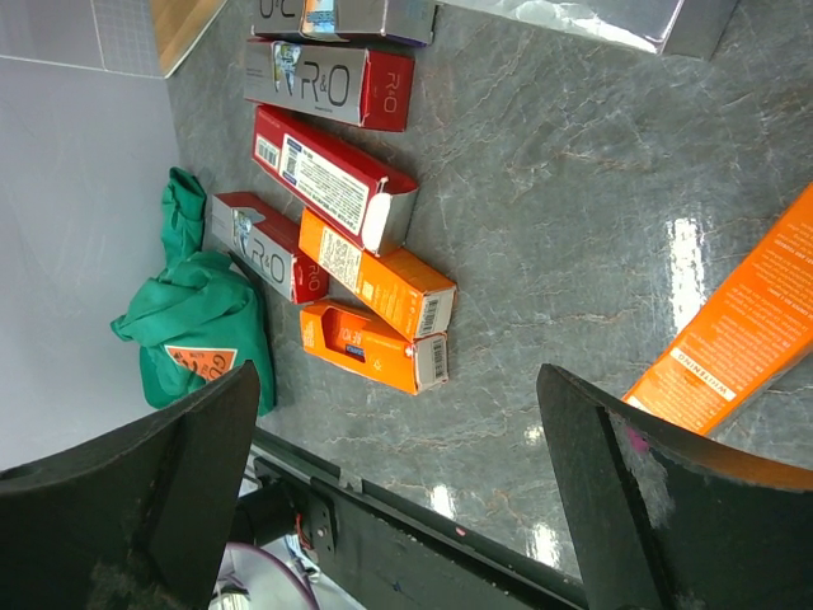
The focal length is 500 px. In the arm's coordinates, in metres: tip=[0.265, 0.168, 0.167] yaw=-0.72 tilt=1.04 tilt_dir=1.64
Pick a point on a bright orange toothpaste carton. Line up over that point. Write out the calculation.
Bright orange toothpaste carton: at (396, 285)
Where the gripper would land: (640, 305)
Offset right in the picture: about -0.149 m
Offset up in the picture: about -0.004 m
Picture right, in the arm's axes = (cos(yaw), sin(yaw)) = (cos(-0.72), sin(-0.72)) = (0.752, -0.659)
Picture up, in the arm's axes = (-sin(yaw), cos(yaw)) = (0.659, 0.752)
Move = offset right * picture right + offset up * picture up = -0.149 * (0.752, -0.659) + (-0.004) * (0.659, 0.752) = (-0.115, 0.095) m
Goal = tip + move = (0.265, 0.168) + (-0.115, 0.095) = (0.150, 0.263) m
Length of the move = sqrt((-0.115)^2 + 0.095^2) = 0.149 m
Lined up already (within 0.02 m)? 0.149 >= 0.02, so no
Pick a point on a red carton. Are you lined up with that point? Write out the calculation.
Red carton: at (353, 191)
Where the gripper would land: (640, 305)
Offset right in the picture: about -0.188 m
Offset up in the picture: about 0.058 m
Picture right, in the arm's axes = (cos(yaw), sin(yaw)) = (cos(-0.72), sin(-0.72)) = (0.752, -0.659)
Picture up, in the arm's axes = (-sin(yaw), cos(yaw)) = (0.659, 0.752)
Move = offset right * picture right + offset up * picture up = -0.188 * (0.752, -0.659) + 0.058 * (0.659, 0.752) = (-0.103, 0.168) m
Goal = tip + move = (0.265, 0.168) + (-0.103, 0.168) = (0.162, 0.336) m
Length of the move = sqrt((-0.103)^2 + 0.168^2) = 0.197 m
Lined up (within 0.02 m)? 0.197 >= 0.02, so no
